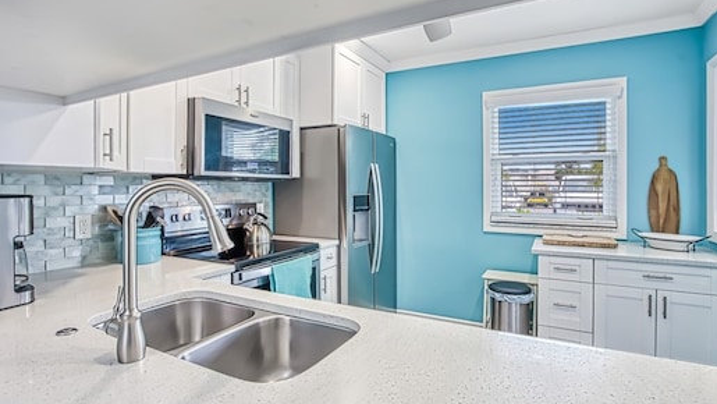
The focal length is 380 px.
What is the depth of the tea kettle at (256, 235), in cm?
253.5
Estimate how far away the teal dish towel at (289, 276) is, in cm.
230.1
